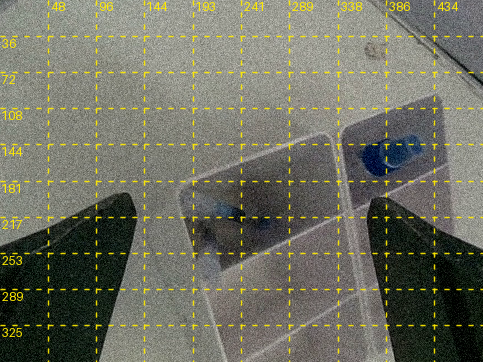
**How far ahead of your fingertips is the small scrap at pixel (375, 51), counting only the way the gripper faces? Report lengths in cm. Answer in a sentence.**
I'd say 29.7 centimetres.

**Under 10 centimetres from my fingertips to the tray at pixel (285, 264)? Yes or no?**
no

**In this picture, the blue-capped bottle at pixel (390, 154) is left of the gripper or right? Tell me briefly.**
Hmm, right.

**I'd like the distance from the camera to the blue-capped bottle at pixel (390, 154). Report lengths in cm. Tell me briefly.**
28.0 centimetres.

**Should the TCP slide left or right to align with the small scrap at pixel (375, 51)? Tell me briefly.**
The small scrap at pixel (375, 51)? right.

